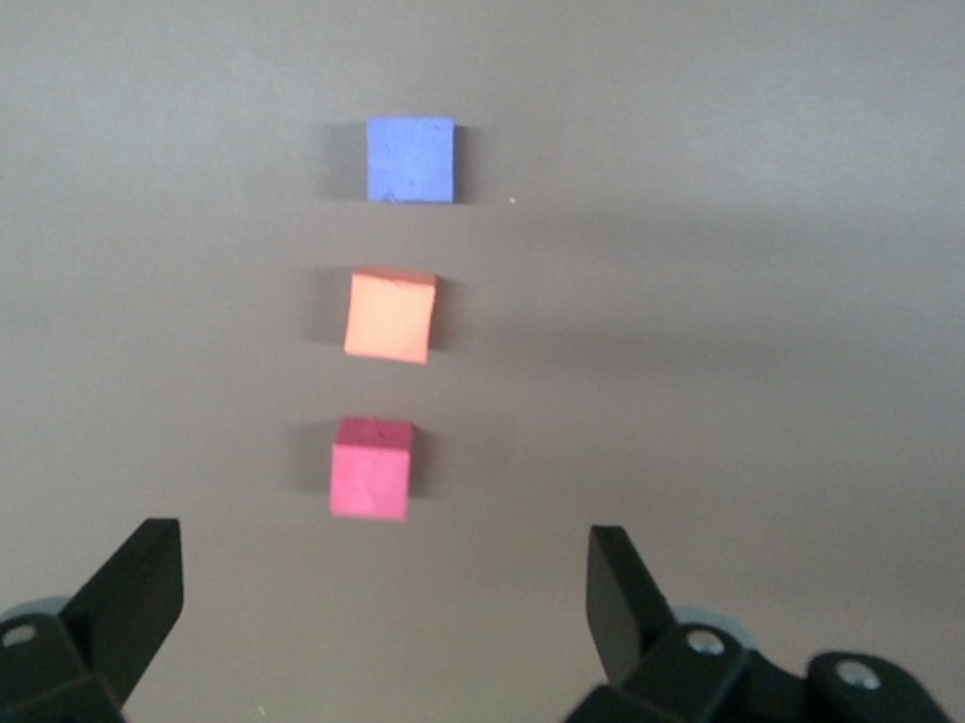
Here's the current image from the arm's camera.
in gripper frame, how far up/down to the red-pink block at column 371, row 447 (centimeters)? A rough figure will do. down: 8
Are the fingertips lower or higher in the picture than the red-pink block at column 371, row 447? Lower
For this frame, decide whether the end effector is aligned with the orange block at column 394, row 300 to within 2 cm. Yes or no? No
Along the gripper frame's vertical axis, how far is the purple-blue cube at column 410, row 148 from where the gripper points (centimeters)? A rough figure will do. up: 14
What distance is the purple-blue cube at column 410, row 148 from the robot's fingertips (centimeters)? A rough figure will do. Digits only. 37
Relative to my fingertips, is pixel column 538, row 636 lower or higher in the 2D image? Lower
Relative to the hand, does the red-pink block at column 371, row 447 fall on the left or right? left
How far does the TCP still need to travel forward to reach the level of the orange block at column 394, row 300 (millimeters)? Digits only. 352
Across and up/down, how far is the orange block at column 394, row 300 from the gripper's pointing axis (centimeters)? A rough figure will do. left: 2, up: 3
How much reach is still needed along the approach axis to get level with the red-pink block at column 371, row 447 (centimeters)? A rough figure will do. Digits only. 37
